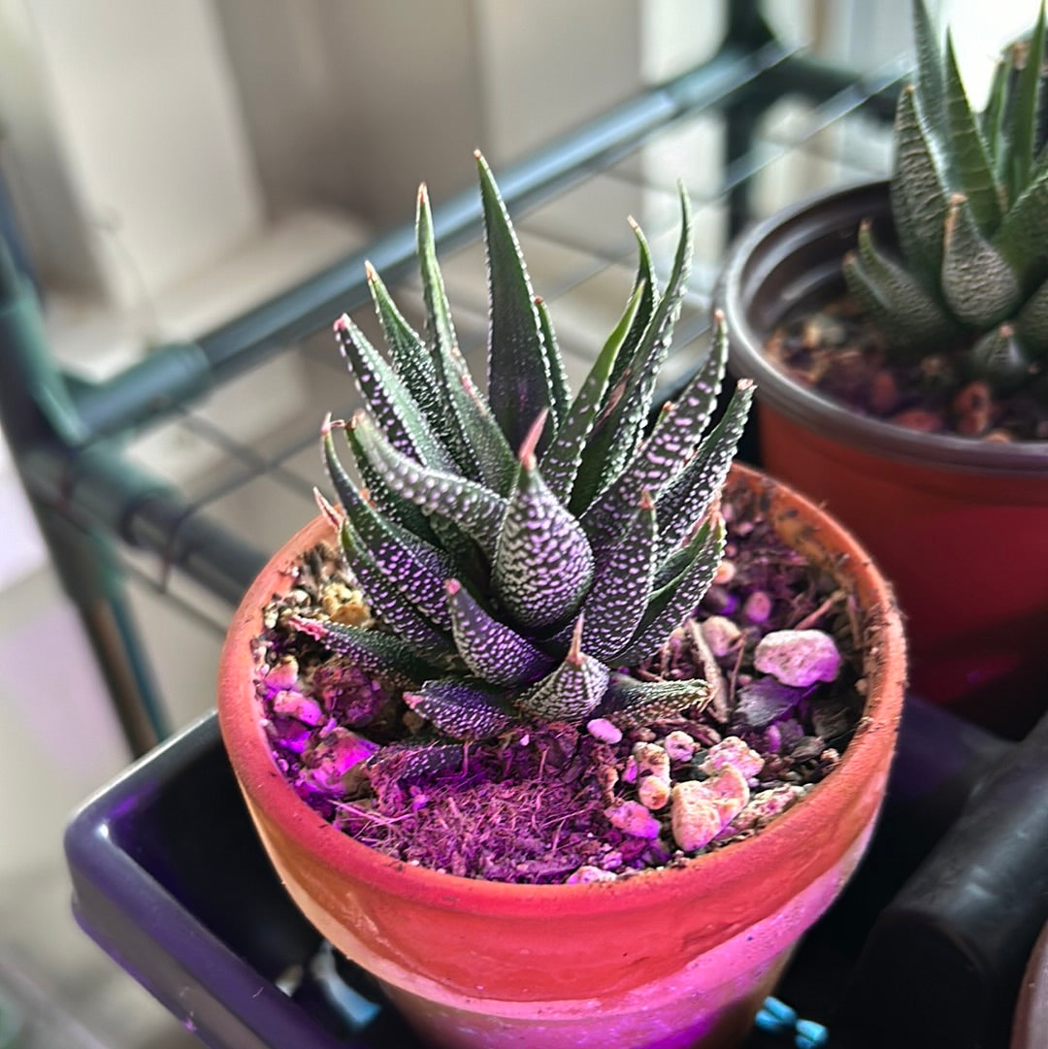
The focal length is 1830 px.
* **the small rock at (798, 657) width (millimeters):** 8
* **the terracotta pot rim at (585, 894) width (millimeters):** 85
* **approx. length of the small rock at (798, 657) (millimeters):** 12
* **camera-to-terracotta pot rim at (585, 894) distance (millimeters):** 225
